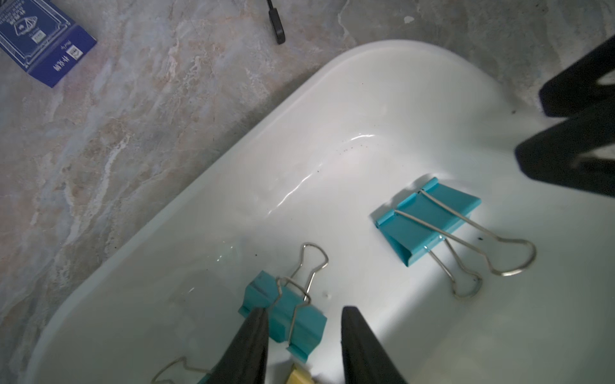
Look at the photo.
- Work out how far left or right the teal clip at (x=283, y=316) is from the claw.
- Estimate: 12 millimetres left.
- how much further forward from the gripper tips to the teal clip at (x=283, y=316)
- 22 millimetres in the pointing direction.
